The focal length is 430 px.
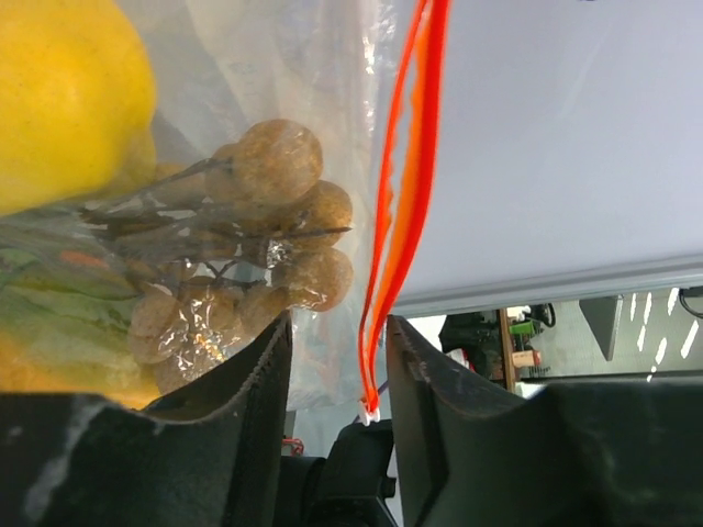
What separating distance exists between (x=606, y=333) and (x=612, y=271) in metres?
0.39

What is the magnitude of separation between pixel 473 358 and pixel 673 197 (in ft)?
10.32

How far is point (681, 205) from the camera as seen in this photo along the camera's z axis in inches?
19.20

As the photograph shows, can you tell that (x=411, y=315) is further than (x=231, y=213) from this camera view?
Yes

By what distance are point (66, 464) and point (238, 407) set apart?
4.1 centimetres

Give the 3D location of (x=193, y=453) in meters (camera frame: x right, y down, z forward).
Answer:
(-0.018, 0.022, 0.050)

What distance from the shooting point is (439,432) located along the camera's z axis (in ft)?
0.23

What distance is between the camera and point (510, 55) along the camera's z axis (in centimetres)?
35.2

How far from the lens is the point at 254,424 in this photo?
0.08m

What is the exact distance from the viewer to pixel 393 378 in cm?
12.1

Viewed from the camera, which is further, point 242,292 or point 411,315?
point 411,315

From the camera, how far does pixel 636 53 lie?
0.34 m

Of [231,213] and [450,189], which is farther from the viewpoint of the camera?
[450,189]

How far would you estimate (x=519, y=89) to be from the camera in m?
0.38

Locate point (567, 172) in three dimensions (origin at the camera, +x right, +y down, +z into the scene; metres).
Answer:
(0.230, -0.099, 0.458)

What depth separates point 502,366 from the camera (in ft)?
9.40

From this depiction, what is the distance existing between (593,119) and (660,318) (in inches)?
154.56
